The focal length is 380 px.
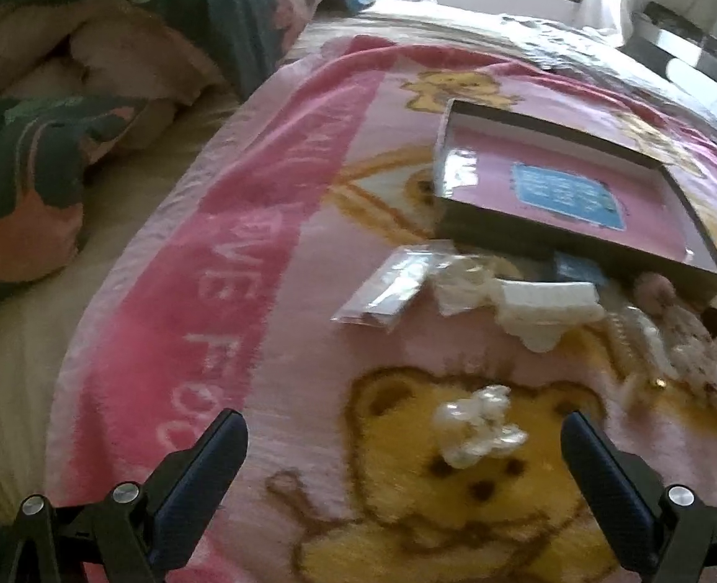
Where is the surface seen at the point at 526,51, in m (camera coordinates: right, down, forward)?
(0.431, -0.660, 0.815)

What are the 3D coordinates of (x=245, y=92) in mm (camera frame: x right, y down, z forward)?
(-149, -252, 426)

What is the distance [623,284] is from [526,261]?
93mm

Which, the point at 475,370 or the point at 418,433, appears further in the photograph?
the point at 475,370

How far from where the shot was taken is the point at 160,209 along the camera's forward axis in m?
0.32

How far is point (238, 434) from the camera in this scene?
0.11 metres

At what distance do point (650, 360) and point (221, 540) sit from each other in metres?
0.26

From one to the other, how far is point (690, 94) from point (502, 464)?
2492 mm

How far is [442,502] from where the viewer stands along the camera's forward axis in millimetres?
165

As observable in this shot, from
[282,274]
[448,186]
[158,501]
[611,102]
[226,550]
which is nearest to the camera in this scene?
[158,501]

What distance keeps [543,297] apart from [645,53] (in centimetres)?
289.0

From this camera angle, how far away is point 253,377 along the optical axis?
0.718ft

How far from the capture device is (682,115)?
64.6 cm

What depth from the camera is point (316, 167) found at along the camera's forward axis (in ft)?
1.22

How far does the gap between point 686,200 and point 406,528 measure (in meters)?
0.46

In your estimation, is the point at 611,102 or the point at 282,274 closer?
the point at 282,274

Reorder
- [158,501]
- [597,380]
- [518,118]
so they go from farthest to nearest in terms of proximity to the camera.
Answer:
[518,118] → [597,380] → [158,501]

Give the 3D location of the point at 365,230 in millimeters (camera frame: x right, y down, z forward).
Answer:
(5, -49, 307)

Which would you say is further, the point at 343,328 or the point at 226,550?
the point at 343,328

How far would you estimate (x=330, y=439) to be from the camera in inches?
7.54

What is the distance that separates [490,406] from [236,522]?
5.60 inches

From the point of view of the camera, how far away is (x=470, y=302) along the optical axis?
0.771ft

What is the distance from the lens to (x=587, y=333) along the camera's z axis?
0.23 meters
